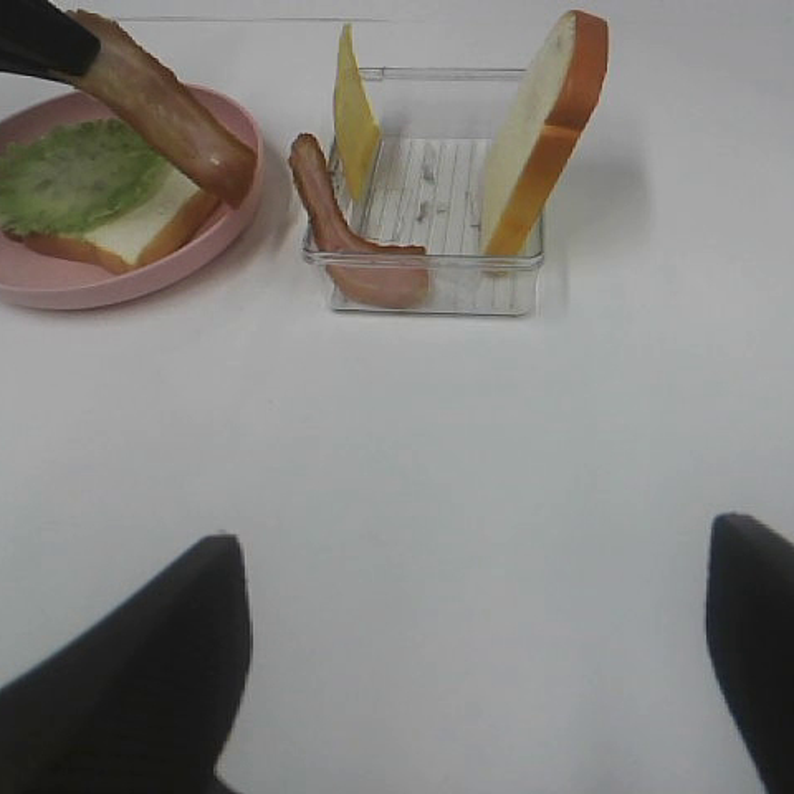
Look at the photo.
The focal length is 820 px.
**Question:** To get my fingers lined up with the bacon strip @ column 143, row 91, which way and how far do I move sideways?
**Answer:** 16.2 centimeters left

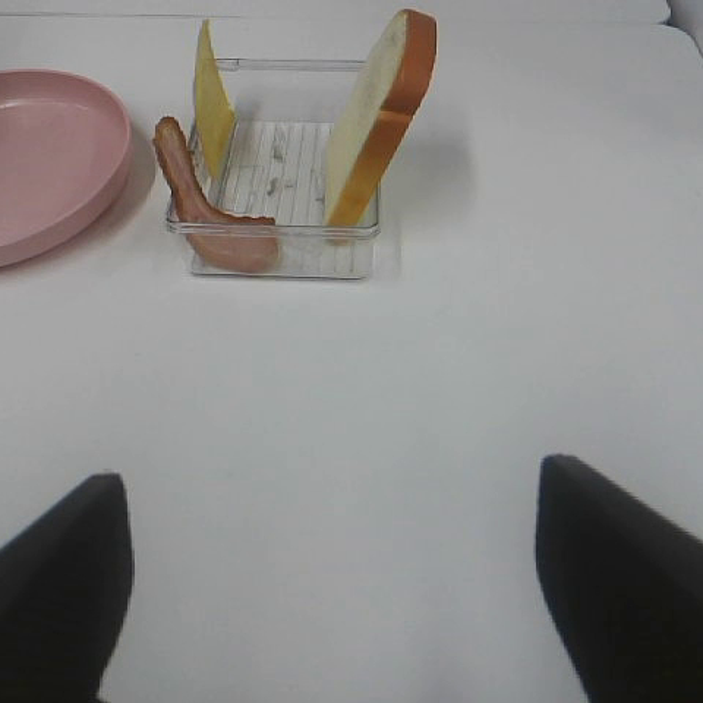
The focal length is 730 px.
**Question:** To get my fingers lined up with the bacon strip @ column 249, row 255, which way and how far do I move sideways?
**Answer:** 3.9 centimeters left

